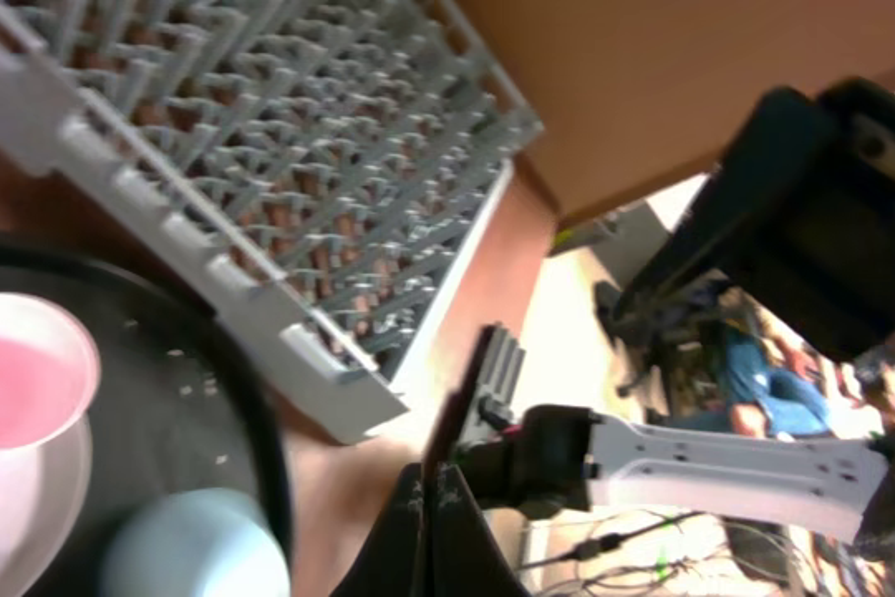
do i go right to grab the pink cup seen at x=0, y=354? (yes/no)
no
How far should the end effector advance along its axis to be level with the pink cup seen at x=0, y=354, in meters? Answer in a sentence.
Along where the gripper points, the separation between its tips and the pink cup seen at x=0, y=354 is 0.176 m.
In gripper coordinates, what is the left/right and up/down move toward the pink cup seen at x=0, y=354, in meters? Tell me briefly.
You'd move 0.236 m to the left and 0.082 m down.
